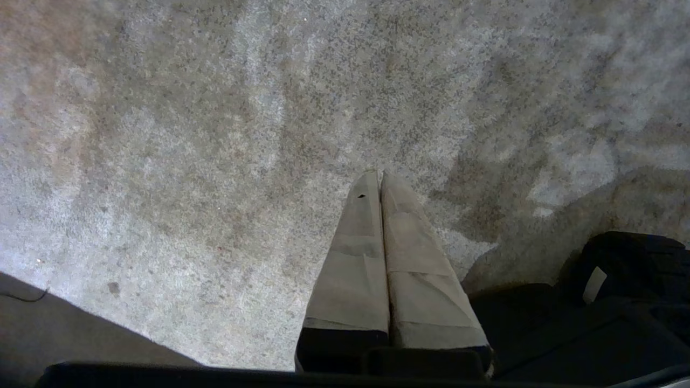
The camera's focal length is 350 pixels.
From where the picture was taken, the surface at (598, 246) is about 44 cm away.
From where the picture was taken, the surface at (585, 233) is about 46 cm away.
From where the picture was taken, the surface at (475, 119) is about 41 cm away.
